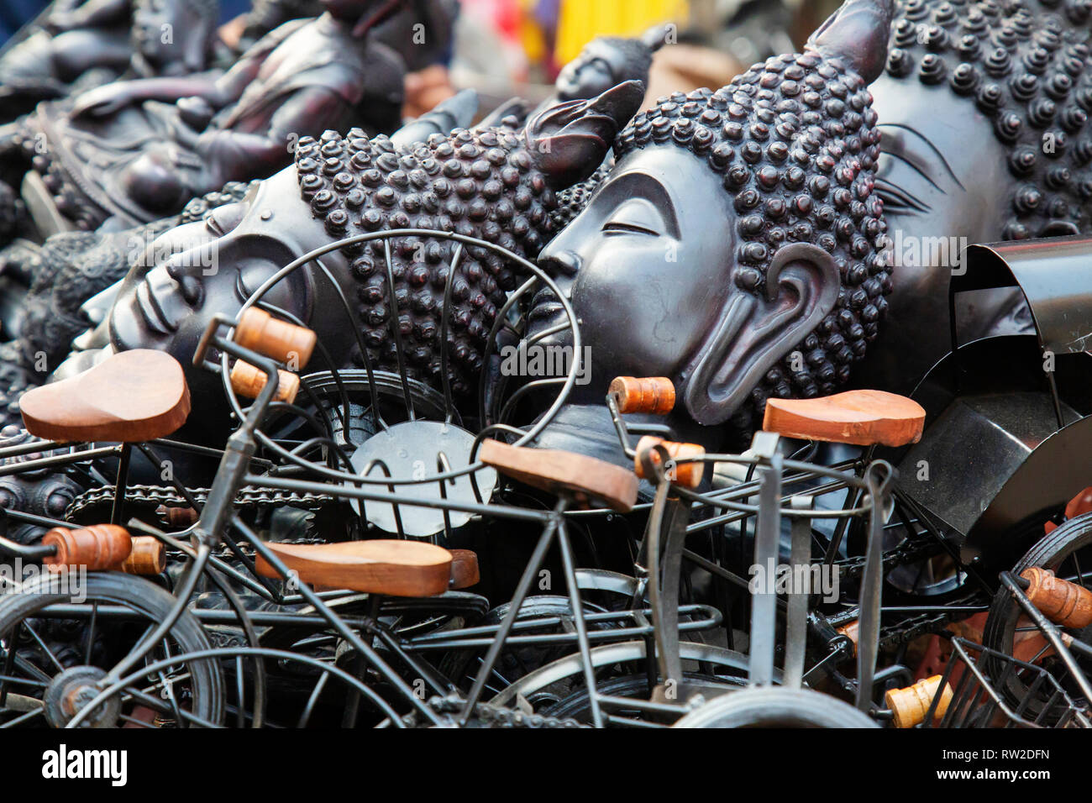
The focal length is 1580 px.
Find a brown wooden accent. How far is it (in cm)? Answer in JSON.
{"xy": [368, 565], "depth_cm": 42.4}
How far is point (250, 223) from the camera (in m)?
0.547
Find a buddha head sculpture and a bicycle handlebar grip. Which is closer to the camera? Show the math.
Buddha head sculpture: at (359, 275), depth: about 54.6 cm
Bicycle handlebar grip: at (87, 548), depth: about 42.0 cm
Depths: 42.0 < 54.6
Closer to the camera: bicycle handlebar grip
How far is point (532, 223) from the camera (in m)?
0.574
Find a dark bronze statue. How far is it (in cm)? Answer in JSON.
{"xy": [590, 72], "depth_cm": 63.8}
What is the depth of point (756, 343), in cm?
53.3
